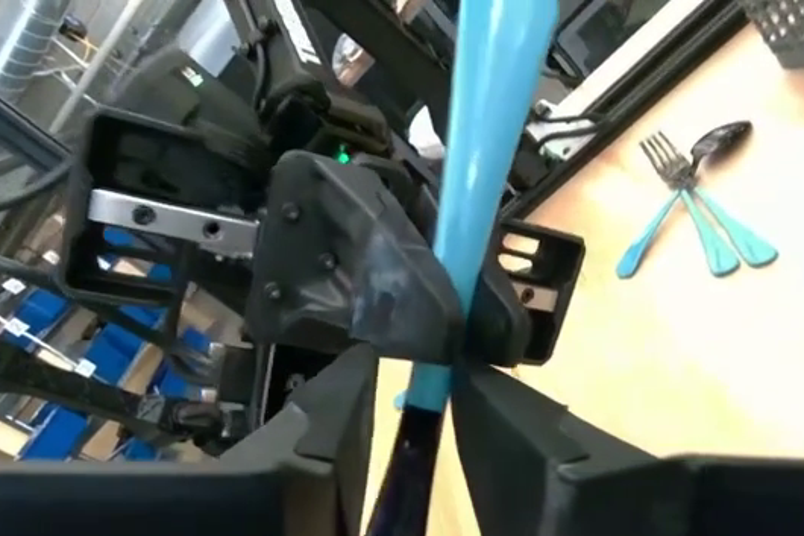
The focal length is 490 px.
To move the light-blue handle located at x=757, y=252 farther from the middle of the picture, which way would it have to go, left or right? right
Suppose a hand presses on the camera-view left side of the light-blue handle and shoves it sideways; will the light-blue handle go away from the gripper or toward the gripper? away from the gripper
